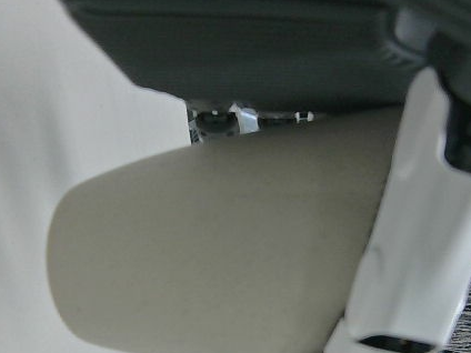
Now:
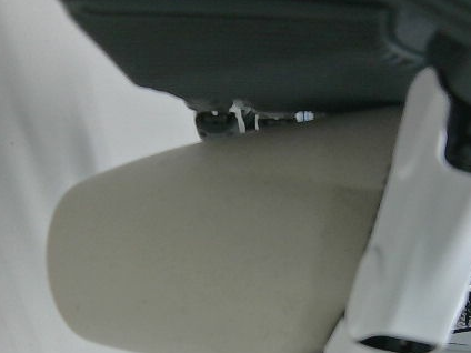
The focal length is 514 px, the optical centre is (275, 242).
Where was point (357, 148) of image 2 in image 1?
moved
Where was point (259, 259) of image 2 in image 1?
moved
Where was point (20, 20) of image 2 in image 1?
out of view
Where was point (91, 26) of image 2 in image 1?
on the gripper
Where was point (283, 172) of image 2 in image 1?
moved
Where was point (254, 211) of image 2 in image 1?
moved
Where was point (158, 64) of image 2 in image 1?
on the gripper
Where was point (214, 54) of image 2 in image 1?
on the gripper
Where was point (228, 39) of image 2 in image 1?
on the gripper
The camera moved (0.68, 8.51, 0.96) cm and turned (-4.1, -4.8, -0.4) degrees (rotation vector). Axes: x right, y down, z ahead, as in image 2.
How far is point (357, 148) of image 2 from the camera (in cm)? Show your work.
Match in image 1: it moved, so can't triangulate
Estimated depth: about 11.2 cm
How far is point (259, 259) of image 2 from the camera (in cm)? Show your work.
Match in image 1: it moved, so can't triangulate
Estimated depth: about 11.4 cm
